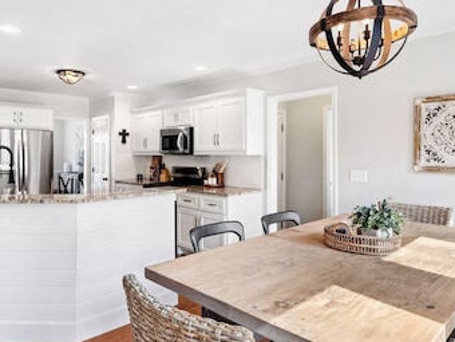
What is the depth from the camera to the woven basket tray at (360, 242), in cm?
176.8
